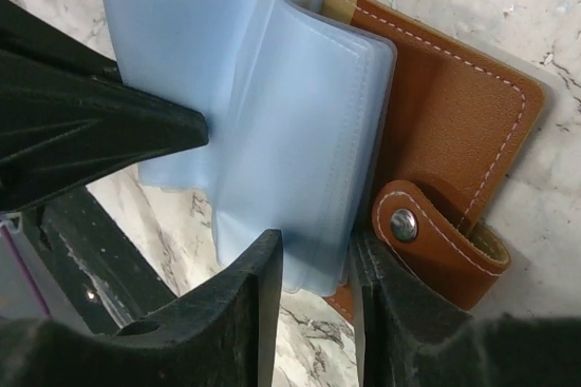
**Question:** Left or right of the gripper: the brown card holder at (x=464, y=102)?
A: right B: left
**Answer:** A

**Question:** Robot self-check: advance 2 centimeters in gripper direction; still short of the brown card holder?
A: No B: Yes
**Answer:** A

